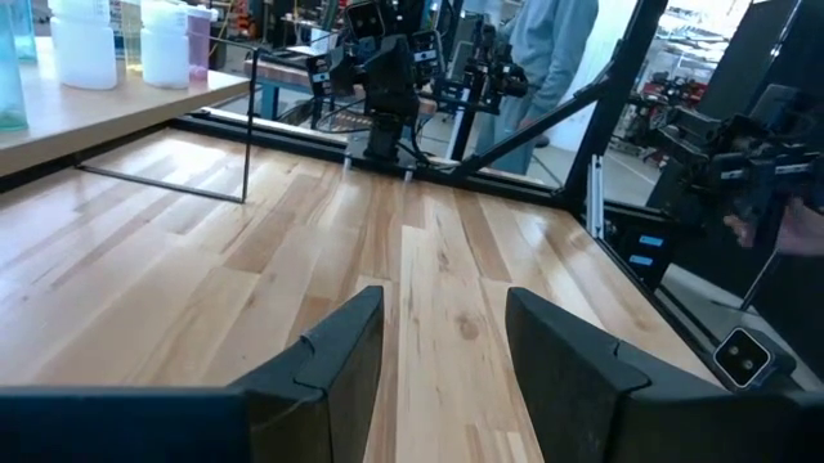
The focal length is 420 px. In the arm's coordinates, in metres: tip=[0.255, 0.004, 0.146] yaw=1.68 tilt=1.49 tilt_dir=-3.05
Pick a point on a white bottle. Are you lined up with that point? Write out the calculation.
White bottle: at (81, 31)
Where the gripper would land if it went straight down: below the image
Error right in the image ≈ -0.243 m
Error up in the image ≈ 0.213 m
Image right, in the arm's axes = (cos(yaw), sin(yaw)) = (cos(1.68), sin(1.68)) = (-0.109, 0.994)
Image up, in the arm's axes = (-sin(yaw), cos(yaw)) = (-0.994, -0.109)
Move = error right · image right + error up · image up = -0.243 · (-0.109, 0.994) + 0.213 · (-0.994, -0.109) = (-0.185, -0.265) m
Target = tip + move = (0.255, 0.004) + (-0.185, -0.265) = (0.070, -0.261) m
Distance to move = √((-0.185)² + (-0.265)²) = 0.323 m
Lined up (within 0.02 m)? 0.323 ≥ 0.02, so no
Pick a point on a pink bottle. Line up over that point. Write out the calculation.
Pink bottle: at (198, 62)
Where the gripper would land if it went straight down: below the image
Error right in the image ≈ -0.221 m
Error up in the image ≈ 0.327 m
Image right, in the arm's axes = (cos(yaw), sin(yaw)) = (cos(1.68), sin(1.68)) = (-0.109, 0.994)
Image up, in the arm's axes = (-sin(yaw), cos(yaw)) = (-0.994, -0.109)
Move = error right · image right + error up · image up = -0.221 · (-0.109, 0.994) + 0.327 · (-0.994, -0.109) = (-0.301, -0.255) m
Target = tip + move = (0.255, 0.004) + (-0.301, -0.255) = (-0.046, -0.251) m
Distance to move = √((-0.301)² + (-0.255)²) = 0.394 m
Lined up before the move (within 0.02 m)? 0.394 ≥ 0.02, so no
